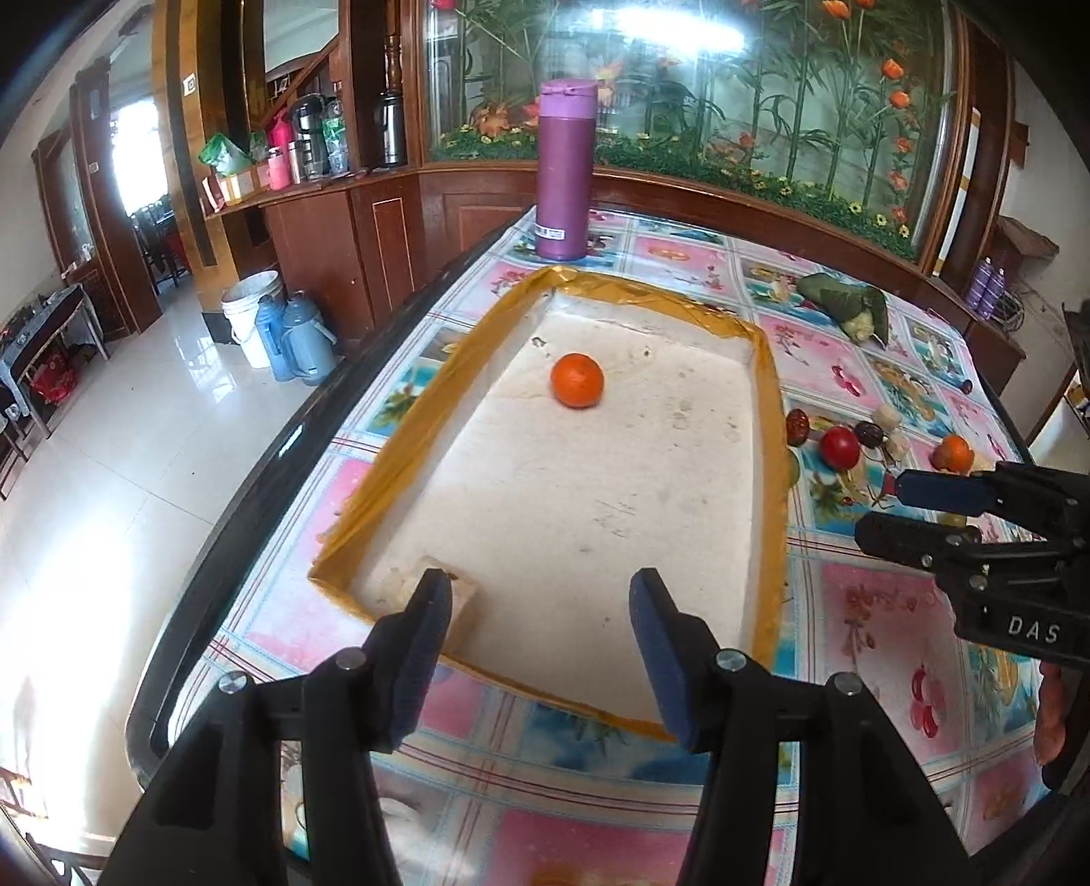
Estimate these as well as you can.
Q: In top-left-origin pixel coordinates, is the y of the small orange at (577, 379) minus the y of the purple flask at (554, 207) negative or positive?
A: Positive.
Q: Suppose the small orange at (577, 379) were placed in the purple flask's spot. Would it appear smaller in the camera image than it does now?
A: Yes.
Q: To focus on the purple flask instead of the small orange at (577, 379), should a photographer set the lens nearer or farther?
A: Farther.
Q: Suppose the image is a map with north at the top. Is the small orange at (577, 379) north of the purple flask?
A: No.
